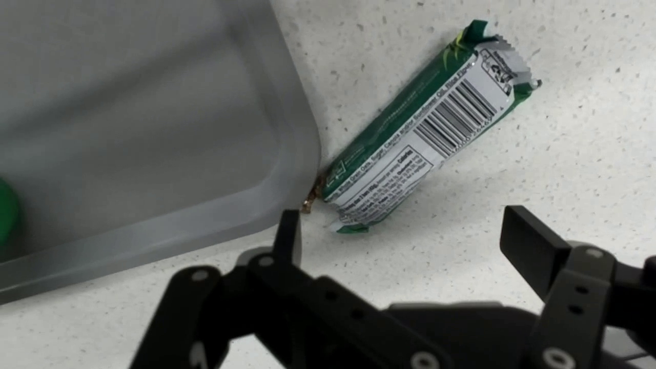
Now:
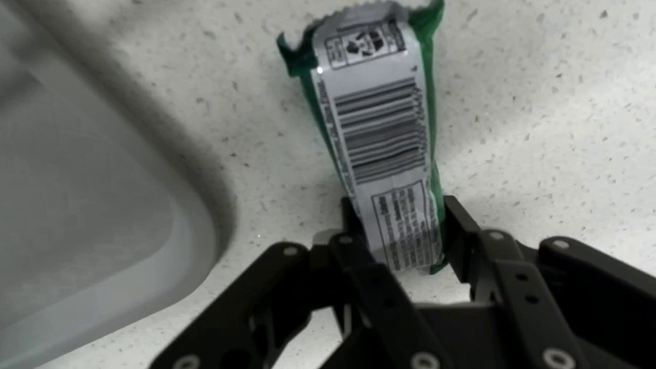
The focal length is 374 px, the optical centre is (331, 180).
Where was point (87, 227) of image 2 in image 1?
[206, 156]
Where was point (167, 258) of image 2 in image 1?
[259, 193]
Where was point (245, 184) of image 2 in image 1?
[339, 144]
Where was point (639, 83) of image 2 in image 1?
[631, 123]
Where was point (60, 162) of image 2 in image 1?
[213, 98]
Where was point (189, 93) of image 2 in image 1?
[328, 65]
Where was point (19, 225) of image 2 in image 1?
[154, 143]
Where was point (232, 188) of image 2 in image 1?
[328, 146]
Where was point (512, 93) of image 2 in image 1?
[547, 112]
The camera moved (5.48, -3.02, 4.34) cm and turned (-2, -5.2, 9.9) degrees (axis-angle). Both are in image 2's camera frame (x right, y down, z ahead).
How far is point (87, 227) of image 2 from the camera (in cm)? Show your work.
Match in image 1: (206, 156)
Lens distortion: small
With the camera's turn undone = (206, 156) rotated by (2, 5.2, -9.9) degrees = (239, 162)
Disparity in x = 239 - 87 = 152 px
Pixels from centre = 239 - 331 = -92 px
Depth = (focal length * move right - pixels from centre * move ahead) / disparity = (374 * 5.48 - (-92) * 4.34) / 152 = (2049.52 - (-399.28)) / 152 = 2448.8 / 152 = 16.1 cm
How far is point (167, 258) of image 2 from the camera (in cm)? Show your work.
Match in image 1: (259, 193)
Lens distortion: small
With the camera's turn undone = (259, 193) rotated by (2, 5.2, -9.9) degrees = (296, 189)
Disparity in x = 296 - 167 = 129 px
Pixels from centre = 296 - 331 = -35 px
Depth = (focal length * move right - pixels from centre * move ahead) / disparity = (374 * 5.48 - (-35) * 4.34) / 129 = (2049.52 - (-151.9)) / 129 = 2201.42 / 129 = 17.1 cm
